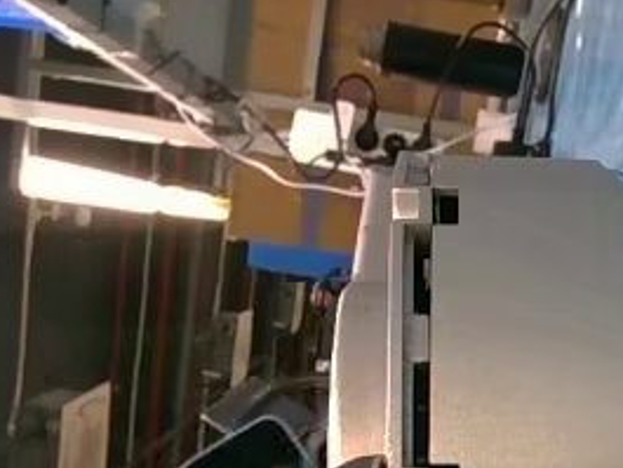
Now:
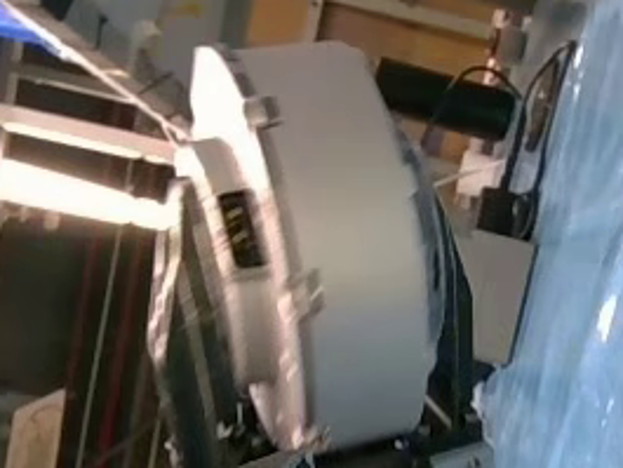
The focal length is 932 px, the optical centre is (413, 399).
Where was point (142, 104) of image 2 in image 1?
[157, 88]
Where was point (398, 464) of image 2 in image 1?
moved
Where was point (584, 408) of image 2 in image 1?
hidden
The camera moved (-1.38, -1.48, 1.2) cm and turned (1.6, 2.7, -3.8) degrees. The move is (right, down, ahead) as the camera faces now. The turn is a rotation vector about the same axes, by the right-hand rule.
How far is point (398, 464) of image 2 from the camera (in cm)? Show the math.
Match in image 1: it moved, so can't triangulate
Estimated depth ≈ 20.3 cm
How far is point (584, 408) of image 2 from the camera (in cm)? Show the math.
Match in image 1: hidden, so can't triangulate
Estimated depth ≈ 50.6 cm
